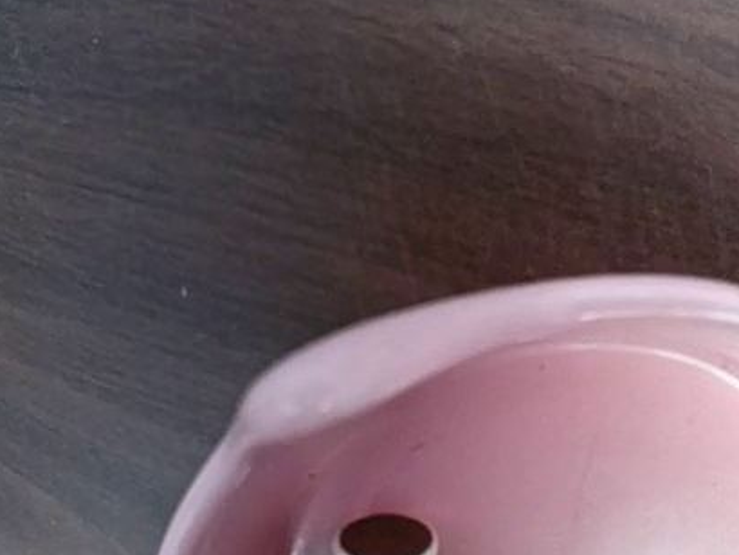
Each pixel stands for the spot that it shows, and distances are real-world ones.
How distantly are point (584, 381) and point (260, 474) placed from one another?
0.186 ft

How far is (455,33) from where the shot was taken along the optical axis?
10.0 centimetres

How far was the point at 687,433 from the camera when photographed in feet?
0.288

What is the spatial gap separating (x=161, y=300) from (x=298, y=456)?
0.040m

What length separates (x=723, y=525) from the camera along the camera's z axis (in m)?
0.086

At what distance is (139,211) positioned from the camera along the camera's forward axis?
0.367 ft

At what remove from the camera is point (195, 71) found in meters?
0.109

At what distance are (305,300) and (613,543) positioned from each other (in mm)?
68

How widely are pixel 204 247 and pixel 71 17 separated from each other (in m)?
0.062

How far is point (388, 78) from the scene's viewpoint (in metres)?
0.103

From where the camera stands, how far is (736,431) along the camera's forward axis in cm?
8.6

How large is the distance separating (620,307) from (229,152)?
73mm

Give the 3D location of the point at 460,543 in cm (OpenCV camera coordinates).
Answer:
(1.5, 4.4, 9.4)

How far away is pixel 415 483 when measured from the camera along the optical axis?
0.096 metres

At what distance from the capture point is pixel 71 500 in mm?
118

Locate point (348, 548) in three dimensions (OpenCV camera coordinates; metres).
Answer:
(-0.003, 0.040, 0.084)

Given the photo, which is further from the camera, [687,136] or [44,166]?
[44,166]

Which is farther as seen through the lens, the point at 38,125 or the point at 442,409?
the point at 38,125

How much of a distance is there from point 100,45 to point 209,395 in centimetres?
7.6

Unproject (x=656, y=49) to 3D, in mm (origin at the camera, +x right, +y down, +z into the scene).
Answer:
(51, -41, 94)
